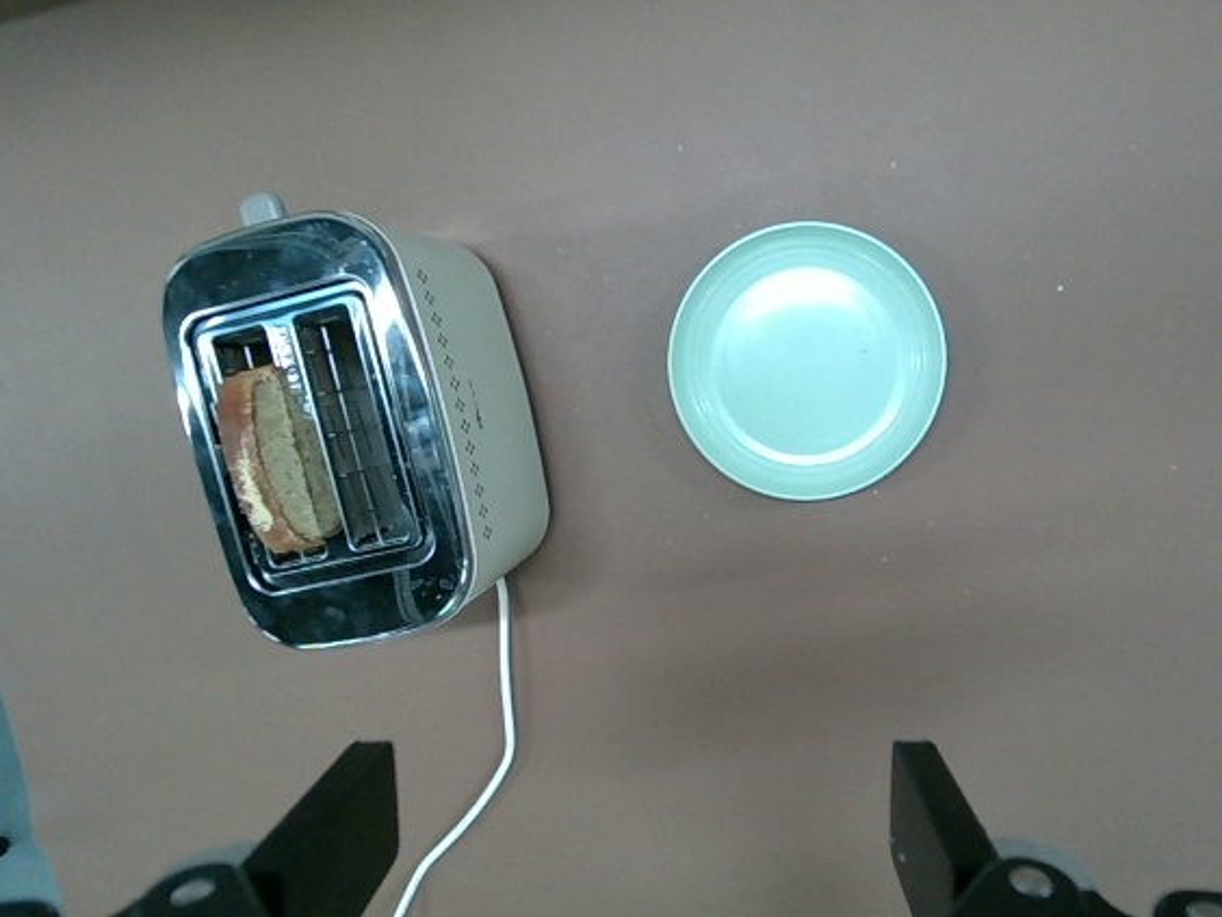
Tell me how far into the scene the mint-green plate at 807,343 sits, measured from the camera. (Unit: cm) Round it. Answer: Roughly 62 centimetres from the viewpoint.
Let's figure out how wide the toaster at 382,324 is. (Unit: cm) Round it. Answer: Just about 22 centimetres.
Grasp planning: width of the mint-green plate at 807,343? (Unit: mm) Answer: Roughly 199 millimetres.
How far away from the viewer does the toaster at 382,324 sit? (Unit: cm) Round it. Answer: Looks like 47 centimetres.
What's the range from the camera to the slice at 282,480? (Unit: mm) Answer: I'd estimate 455 millimetres.
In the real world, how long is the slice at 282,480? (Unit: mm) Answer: It's 102 millimetres long.
